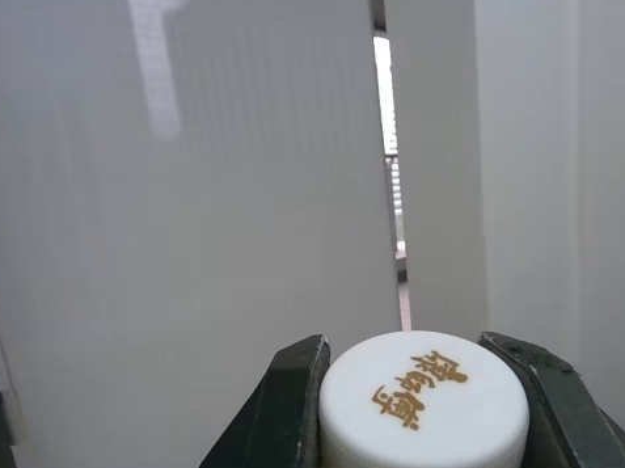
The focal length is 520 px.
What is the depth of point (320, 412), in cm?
7.6
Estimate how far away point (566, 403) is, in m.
0.072
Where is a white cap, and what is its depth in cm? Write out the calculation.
Pixel: (426, 413)
Edges: (321, 445), (524, 445)
Size in the image = 524 − 321 = 203 px
Physical size ≈ 2.8 cm
Depth = focal length × physical size ÷ size in the image = 520 × 2.8 ÷ 203 = 7.2 cm
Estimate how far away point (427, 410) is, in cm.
7.4
